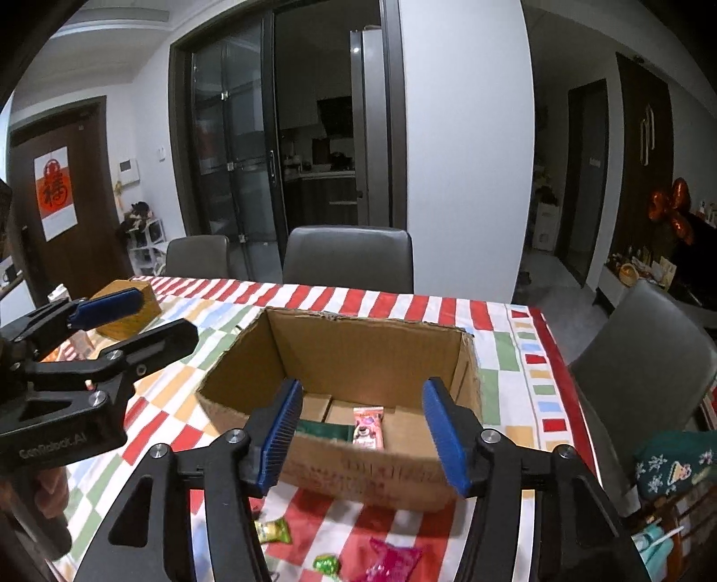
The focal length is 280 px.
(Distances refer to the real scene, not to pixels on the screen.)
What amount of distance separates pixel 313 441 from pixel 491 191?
1.285 meters

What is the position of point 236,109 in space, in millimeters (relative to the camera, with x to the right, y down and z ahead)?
(-772, -1226, 1236)

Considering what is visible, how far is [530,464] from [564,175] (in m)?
3.629

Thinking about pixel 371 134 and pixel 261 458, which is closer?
pixel 261 458

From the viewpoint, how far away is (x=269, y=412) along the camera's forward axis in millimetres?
92

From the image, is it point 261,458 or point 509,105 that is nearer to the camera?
point 261,458

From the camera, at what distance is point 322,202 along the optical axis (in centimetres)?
338.7

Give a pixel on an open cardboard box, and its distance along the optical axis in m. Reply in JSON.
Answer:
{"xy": [323, 466], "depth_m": 0.195}

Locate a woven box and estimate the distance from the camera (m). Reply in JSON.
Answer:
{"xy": [130, 327], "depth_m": 0.509}

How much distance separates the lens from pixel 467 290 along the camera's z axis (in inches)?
55.11

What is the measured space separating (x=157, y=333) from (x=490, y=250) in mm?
1394

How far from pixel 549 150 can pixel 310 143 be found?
125.12 inches

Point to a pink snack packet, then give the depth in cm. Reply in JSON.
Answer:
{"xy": [368, 425], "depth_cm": 31.4}

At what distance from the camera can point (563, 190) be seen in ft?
7.940

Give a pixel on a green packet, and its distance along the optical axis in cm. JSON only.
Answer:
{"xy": [323, 430], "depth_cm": 31.9}

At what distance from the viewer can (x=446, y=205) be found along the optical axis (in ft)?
3.921

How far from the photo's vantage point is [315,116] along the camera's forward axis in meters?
2.900

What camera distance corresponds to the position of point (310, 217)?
353.6cm

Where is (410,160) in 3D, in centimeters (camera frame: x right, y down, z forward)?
(22.0, -67.7, 112.5)

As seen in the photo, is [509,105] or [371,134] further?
[371,134]

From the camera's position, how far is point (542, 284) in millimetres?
2184
